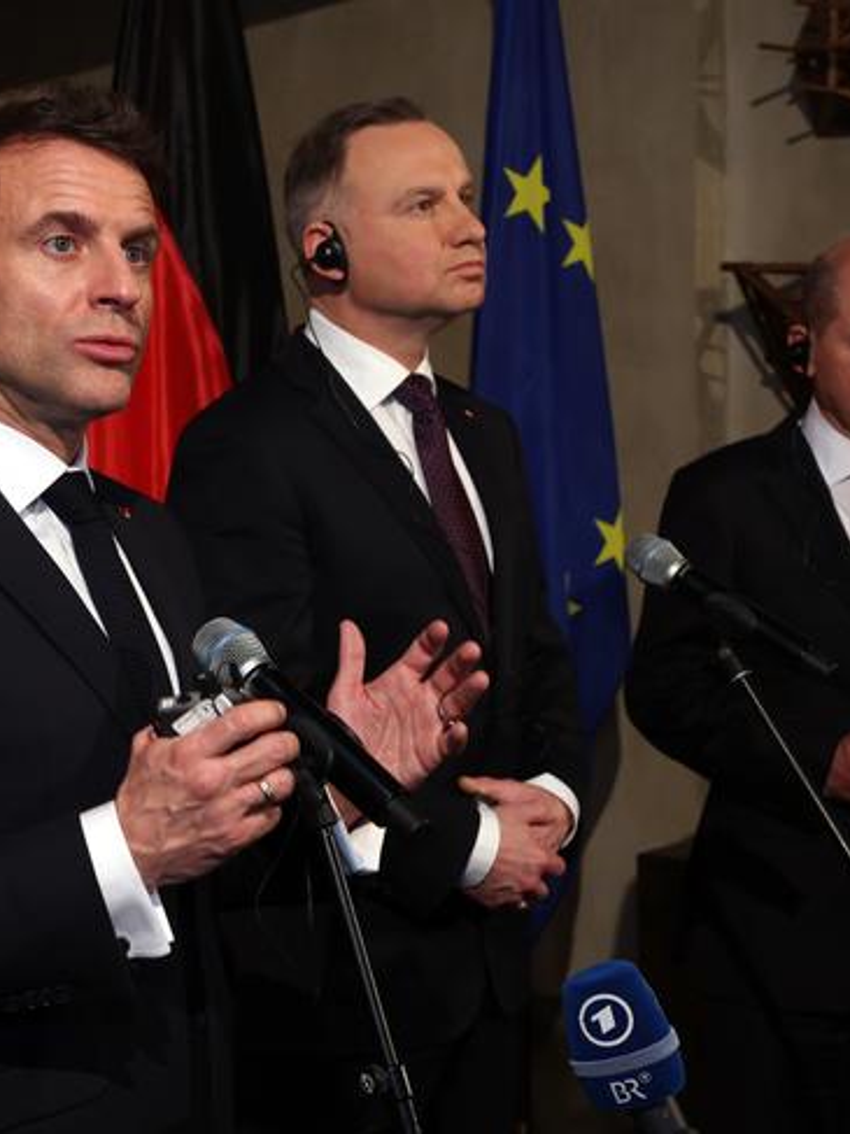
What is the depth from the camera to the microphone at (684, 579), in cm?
208.7
